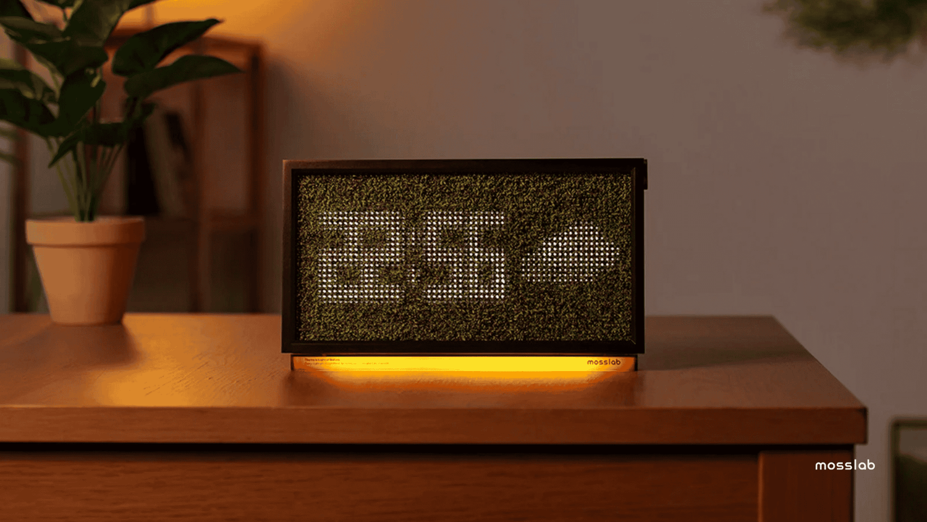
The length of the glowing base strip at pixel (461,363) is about 253 mm.
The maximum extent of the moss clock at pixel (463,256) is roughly 267 mm.
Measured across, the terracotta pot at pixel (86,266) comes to 93 mm.
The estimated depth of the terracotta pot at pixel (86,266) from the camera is 1193 mm.
